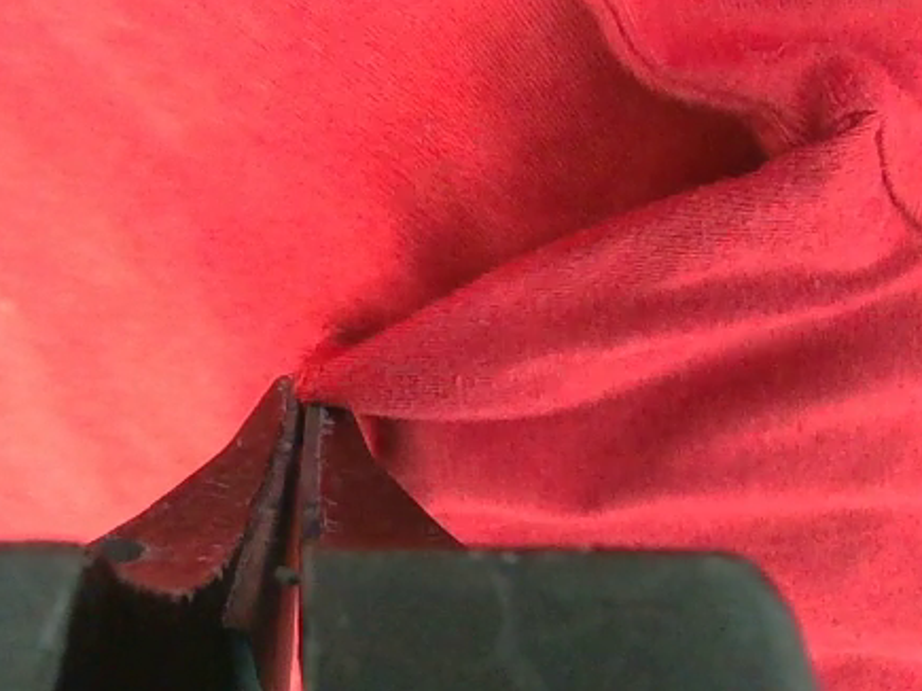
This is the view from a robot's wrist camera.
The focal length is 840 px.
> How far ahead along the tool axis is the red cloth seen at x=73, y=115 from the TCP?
about 0.029 m
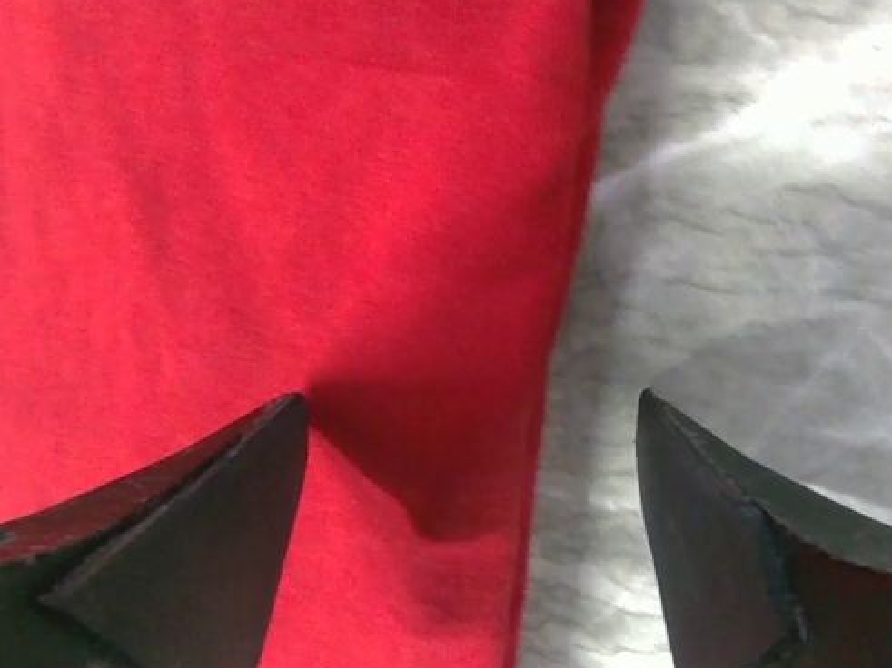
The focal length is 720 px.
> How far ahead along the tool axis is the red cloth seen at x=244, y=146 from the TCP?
about 0.033 m
